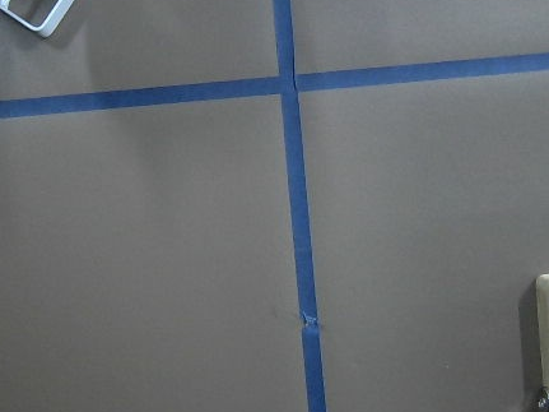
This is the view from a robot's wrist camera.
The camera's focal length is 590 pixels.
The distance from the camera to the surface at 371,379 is 34.1 centimetres.
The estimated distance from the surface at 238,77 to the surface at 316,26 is 5.2 centimetres.
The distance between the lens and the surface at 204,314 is 33.4 centimetres.
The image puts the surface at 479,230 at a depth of 34.4 centimetres.
